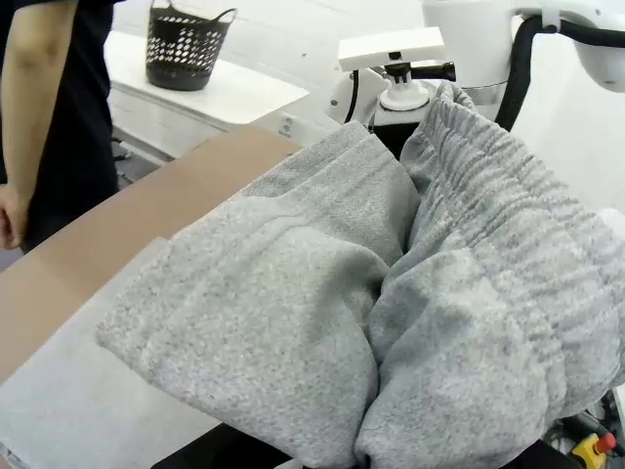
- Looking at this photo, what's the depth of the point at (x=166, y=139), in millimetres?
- Roughly 1883 millimetres from the viewpoint.
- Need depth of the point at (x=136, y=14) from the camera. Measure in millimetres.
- I'd estimate 1570 millimetres.
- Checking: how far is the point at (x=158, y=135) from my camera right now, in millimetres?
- Its depth is about 1886 millimetres.
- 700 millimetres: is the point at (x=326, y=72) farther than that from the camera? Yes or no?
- Yes
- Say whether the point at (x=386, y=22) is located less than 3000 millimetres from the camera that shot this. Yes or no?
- Yes
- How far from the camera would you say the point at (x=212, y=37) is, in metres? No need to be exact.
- I'd estimate 0.77 metres.
